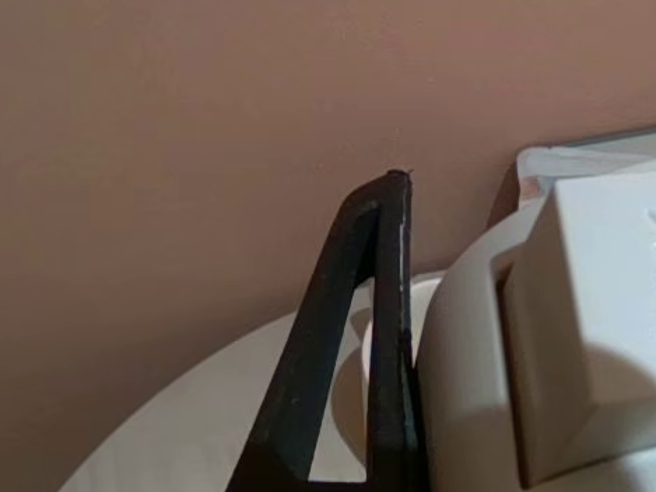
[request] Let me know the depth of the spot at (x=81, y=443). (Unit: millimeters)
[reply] 661 millimeters
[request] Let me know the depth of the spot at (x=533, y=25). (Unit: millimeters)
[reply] 459 millimeters
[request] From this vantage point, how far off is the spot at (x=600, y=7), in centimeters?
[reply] 46.1 centimeters
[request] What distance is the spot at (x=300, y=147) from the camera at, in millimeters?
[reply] 487 millimeters
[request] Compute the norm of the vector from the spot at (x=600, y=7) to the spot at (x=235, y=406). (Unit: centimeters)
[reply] 30.5 centimeters
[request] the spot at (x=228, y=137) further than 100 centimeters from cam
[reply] no
